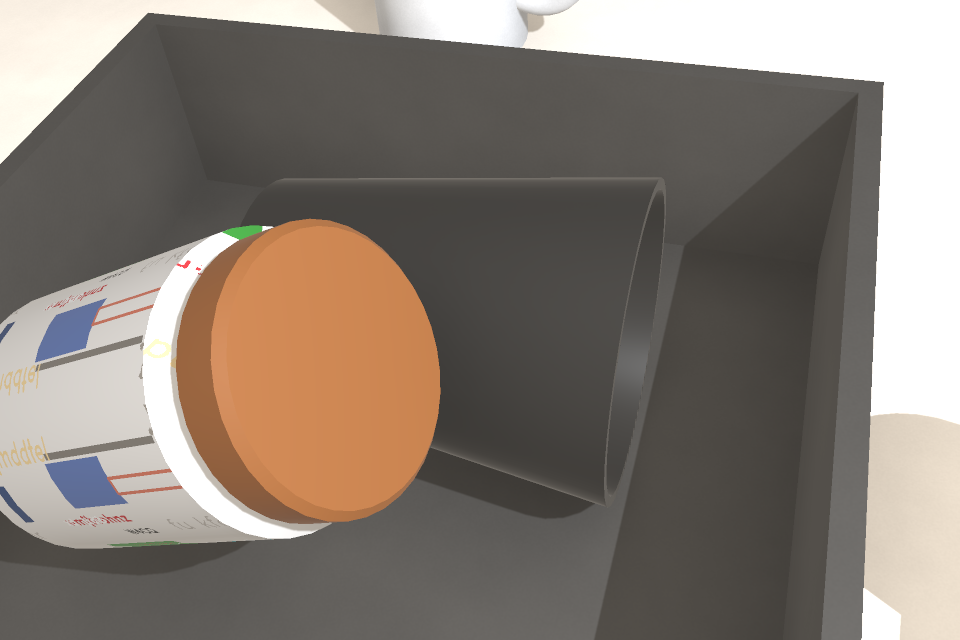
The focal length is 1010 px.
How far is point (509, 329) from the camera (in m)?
0.246
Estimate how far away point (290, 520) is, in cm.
20.4
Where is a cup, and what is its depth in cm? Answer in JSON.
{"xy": [518, 307], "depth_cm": 24.6}
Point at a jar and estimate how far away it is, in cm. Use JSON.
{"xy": [218, 393], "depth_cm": 18.6}
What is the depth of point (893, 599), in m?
0.275
